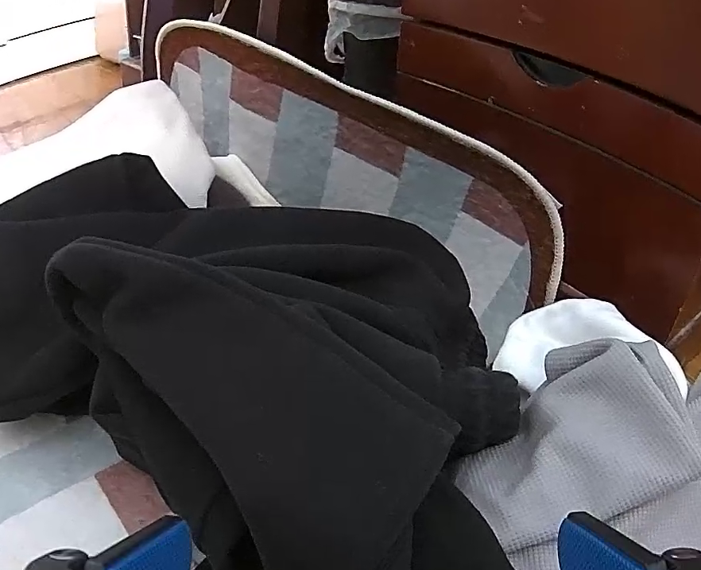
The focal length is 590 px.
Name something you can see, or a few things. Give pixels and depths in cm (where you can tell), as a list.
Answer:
- liner [361, 26]: 78.5 cm
- grey waffle-knit garment [604, 441]: 27.7 cm
- dark wooden dresser [604, 34]: 39.9 cm
- crumpled black garment [286, 377]

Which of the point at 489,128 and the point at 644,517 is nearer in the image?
the point at 644,517

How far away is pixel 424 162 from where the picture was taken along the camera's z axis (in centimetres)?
50.5

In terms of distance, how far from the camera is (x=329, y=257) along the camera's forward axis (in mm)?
403

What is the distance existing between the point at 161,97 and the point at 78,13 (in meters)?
1.372

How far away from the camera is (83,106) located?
1.162 meters

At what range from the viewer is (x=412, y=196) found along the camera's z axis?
1.728 feet

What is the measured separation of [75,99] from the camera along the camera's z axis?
47.81 inches

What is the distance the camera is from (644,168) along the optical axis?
0.412 metres

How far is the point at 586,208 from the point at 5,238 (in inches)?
17.72

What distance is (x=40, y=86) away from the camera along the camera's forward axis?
4.406ft

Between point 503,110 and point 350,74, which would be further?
point 350,74

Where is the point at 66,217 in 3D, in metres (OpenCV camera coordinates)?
(-0.203, -0.055, 0.391)

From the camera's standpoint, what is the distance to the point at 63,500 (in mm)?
373

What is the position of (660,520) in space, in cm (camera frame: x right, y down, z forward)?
(16.2, 11.7, 26.0)

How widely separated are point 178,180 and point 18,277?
177mm

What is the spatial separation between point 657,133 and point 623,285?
0.134 metres

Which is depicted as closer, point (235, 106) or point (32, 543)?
point (32, 543)
